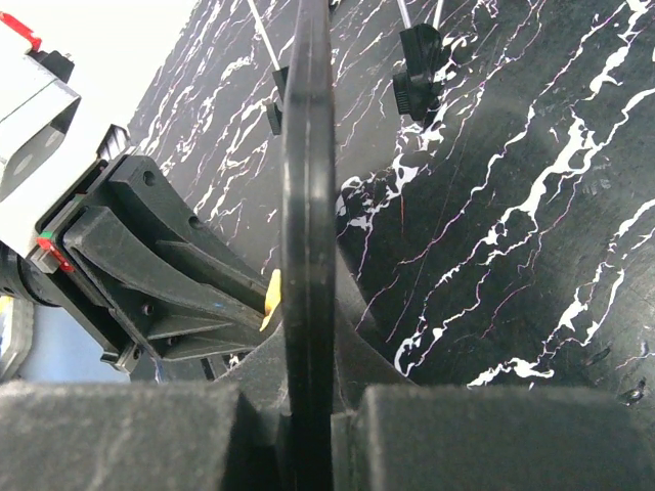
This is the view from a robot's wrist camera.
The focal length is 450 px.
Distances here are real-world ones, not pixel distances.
As the crow flies, the point at <81, 233> to the point at <521, 448> is 189 millimeters.
The camera's distance to the point at <367, 304> comes out to 328 millimeters.
From the lens, the point at <521, 448> is about 32 millimeters away.
A straight line from the point at <241, 126> to the point at <626, 132> would be 396 millimeters long.
The point at <241, 126> lies at roughly 525 millimeters from the camera.
The camera depth at the point at <180, 71> is 702 millimeters.
The z-distance from the camera to the point at <235, 78> is 571 millimeters.
Of the point at <626, 132> and the point at <81, 233>, the one sitting further away is the point at <626, 132>.
